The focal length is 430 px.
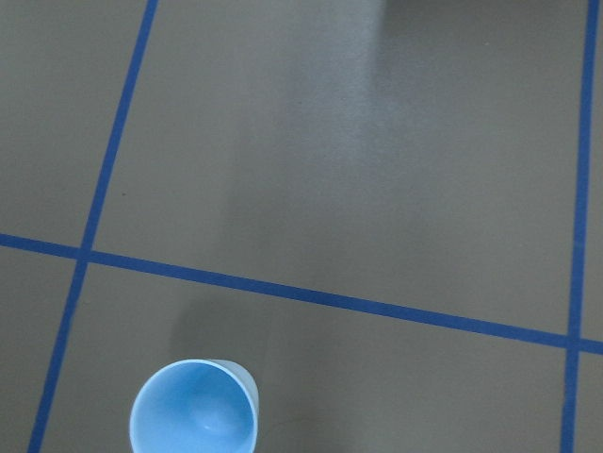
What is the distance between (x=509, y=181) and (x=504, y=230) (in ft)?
0.132

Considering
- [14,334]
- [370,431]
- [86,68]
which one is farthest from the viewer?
[86,68]

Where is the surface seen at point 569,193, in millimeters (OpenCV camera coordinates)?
(213, -25, 345)

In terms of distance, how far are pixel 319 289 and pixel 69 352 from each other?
0.670ft

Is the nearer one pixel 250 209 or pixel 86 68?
pixel 250 209

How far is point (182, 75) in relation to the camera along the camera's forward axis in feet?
1.232

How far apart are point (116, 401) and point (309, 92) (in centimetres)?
29.2

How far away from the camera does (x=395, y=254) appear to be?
34.4cm

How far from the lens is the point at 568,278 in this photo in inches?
13.19

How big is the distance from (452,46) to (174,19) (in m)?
0.243

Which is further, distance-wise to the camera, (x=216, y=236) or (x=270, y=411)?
(x=216, y=236)

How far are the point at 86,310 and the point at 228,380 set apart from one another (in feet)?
0.419

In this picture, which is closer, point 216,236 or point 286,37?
point 216,236

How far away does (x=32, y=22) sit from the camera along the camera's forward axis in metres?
0.390

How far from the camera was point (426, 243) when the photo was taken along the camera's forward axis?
0.344m

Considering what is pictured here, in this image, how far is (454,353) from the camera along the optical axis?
0.330m

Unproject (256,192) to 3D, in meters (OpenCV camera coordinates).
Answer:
(-0.037, -0.026, 0.356)

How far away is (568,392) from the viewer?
0.322m

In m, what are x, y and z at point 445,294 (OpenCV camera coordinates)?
(0.111, 0.054, 0.337)

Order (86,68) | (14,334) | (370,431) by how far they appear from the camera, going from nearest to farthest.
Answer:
1. (370,431)
2. (14,334)
3. (86,68)

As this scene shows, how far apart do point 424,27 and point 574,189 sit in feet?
0.597

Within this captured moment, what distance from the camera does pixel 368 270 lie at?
1.124 feet

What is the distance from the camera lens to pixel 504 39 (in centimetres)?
36.8
